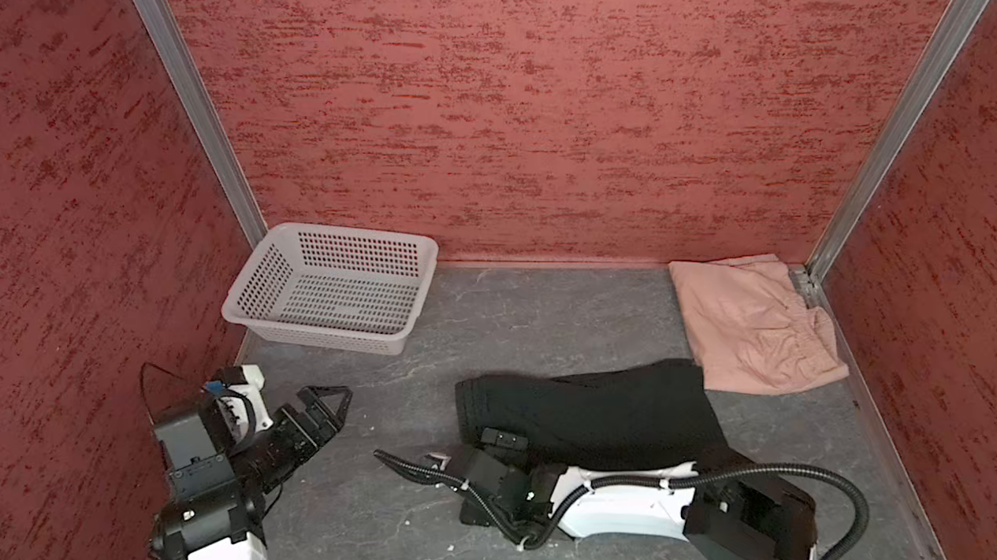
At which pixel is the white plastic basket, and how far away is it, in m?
(355, 288), 1.188 m
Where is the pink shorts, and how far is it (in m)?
(750, 330), 1.102 m
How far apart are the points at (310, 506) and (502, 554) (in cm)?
31.9
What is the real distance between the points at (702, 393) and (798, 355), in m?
0.19
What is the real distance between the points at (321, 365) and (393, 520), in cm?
34.3
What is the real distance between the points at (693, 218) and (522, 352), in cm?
44.9
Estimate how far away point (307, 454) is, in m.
0.66
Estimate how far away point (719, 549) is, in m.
0.49
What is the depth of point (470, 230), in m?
1.18
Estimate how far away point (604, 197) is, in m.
1.13
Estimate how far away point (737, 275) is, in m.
1.17
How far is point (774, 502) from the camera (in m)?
0.52
